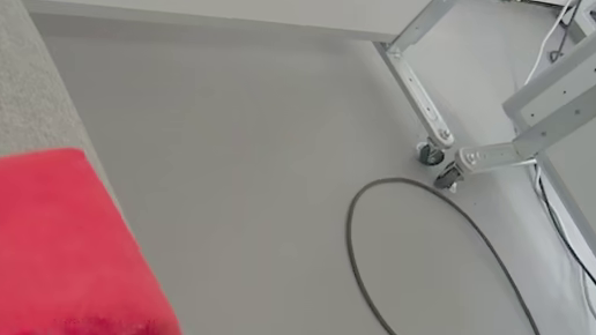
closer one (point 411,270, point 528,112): point 411,270
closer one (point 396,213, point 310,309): point 310,309
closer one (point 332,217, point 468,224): point 332,217
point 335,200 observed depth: 73.3cm
